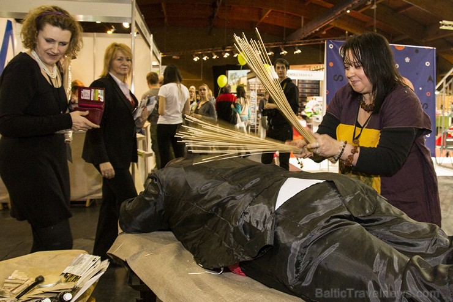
Query: What is the depth value of the person in background crowd located at (x=113, y=144), in cm? Digits only.
Result: 422
Query: Is the distance from the camera to the black headband smaller than the distance from the camera to the black trousers located at (x=111, y=209)? (Y/N)
Result: Y
Query: Work out how far the point at (x=214, y=253) is from the camera's viewpoint. I need it in cm. Digits only.
Result: 282
Query: what depth is the point at (x=171, y=174) at
I need it in cm. Digits only.
Result: 324
Query: Camera distance of the point at (x=48, y=92), in cm? Digits only.
Result: 338
Query: What is the direct line distance between the point at (x=171, y=174) and the black headband located at (x=51, y=13), in cm? Digits only.
Result: 112
Query: i need the depth for the point at (x=30, y=26)
I need it in cm. Digits only.
Result: 336
